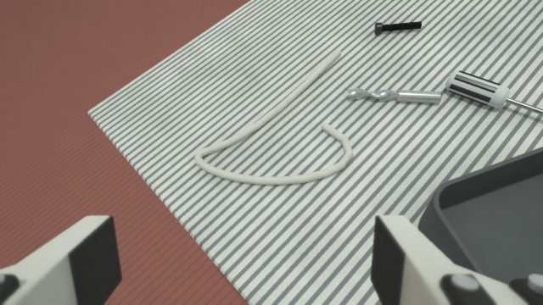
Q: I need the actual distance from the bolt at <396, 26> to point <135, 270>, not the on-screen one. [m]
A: 1.053
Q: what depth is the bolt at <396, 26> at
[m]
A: 0.345
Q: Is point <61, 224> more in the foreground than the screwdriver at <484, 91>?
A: No
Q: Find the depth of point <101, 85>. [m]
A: 1.635
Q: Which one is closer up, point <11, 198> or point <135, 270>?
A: point <135, 270>
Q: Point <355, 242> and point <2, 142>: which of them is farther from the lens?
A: point <2, 142>
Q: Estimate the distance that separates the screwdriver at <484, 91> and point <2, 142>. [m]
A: 1.912
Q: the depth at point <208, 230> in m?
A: 0.256
